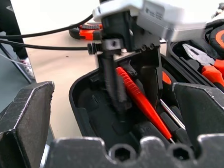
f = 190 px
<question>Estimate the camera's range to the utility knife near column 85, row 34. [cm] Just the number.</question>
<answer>32.5</answer>
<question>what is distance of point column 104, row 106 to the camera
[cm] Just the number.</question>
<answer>23.8</answer>
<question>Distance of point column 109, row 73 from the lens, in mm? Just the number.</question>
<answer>215</answer>
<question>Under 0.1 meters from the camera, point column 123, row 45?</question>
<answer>no</answer>
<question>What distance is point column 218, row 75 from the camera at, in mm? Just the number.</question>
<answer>241</answer>
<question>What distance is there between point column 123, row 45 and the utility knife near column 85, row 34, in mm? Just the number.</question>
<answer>162</answer>
